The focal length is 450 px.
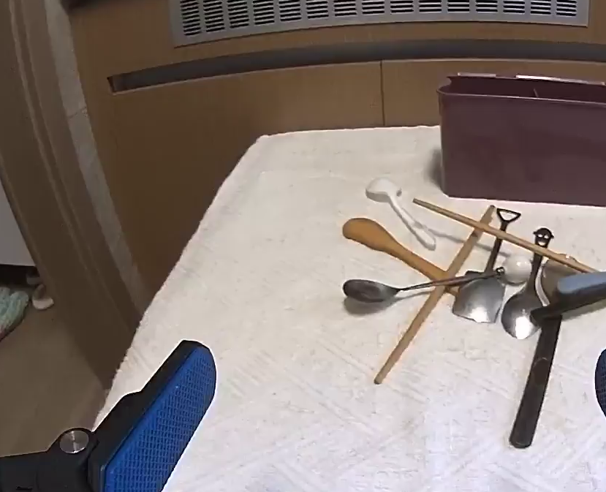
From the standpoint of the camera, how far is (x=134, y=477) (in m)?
0.08

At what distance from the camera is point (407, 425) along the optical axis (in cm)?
22.6

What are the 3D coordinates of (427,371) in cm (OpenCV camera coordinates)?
(7.1, 7.6, 25.4)

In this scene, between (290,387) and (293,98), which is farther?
(293,98)

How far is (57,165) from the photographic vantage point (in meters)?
0.63

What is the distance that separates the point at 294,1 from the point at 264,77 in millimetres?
117

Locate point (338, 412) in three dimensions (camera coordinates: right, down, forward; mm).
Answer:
(17, 95, 243)

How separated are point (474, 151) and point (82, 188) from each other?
24.66 inches

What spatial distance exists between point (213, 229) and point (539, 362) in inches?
12.31

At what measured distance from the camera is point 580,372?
223 millimetres

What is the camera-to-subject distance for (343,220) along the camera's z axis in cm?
41.3

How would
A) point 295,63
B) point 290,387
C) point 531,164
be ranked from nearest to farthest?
point 290,387
point 531,164
point 295,63

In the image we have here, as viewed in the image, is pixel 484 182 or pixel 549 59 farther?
pixel 549 59

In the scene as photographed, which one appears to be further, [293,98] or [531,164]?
[293,98]

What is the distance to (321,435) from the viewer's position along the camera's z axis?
0.23 metres

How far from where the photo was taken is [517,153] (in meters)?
0.37

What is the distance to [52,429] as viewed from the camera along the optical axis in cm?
87.2

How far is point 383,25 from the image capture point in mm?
537

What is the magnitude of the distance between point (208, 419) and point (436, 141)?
433 millimetres

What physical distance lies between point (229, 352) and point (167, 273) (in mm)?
607

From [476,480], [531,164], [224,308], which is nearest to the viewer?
[476,480]

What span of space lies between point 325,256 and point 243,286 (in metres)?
0.07

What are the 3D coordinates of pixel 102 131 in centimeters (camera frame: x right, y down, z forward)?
(-36.0, -18.8, 71.8)
